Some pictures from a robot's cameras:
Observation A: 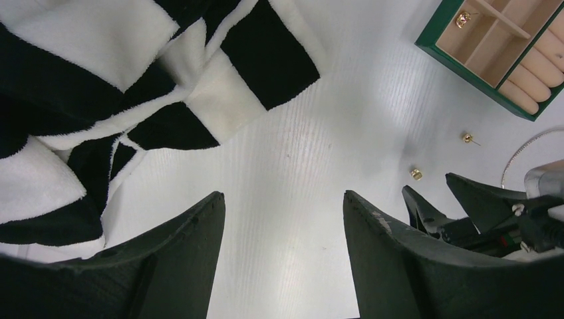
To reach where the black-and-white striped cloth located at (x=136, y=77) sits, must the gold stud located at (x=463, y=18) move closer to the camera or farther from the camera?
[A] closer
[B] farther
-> A
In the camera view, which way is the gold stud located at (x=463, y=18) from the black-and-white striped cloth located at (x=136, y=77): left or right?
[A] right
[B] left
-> A
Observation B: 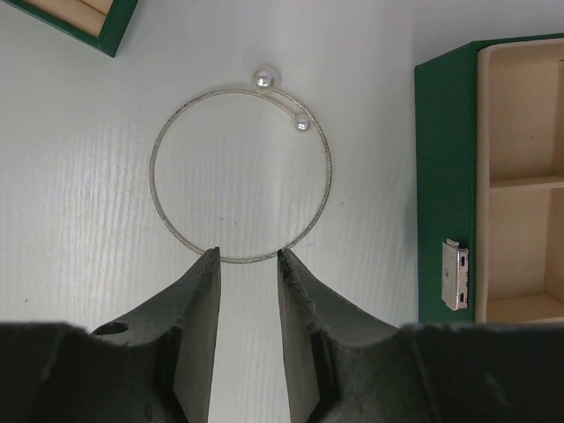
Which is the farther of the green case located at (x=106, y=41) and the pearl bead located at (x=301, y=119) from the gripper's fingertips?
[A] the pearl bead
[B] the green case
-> B
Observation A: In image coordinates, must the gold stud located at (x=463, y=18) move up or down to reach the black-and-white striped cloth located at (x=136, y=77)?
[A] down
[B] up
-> A
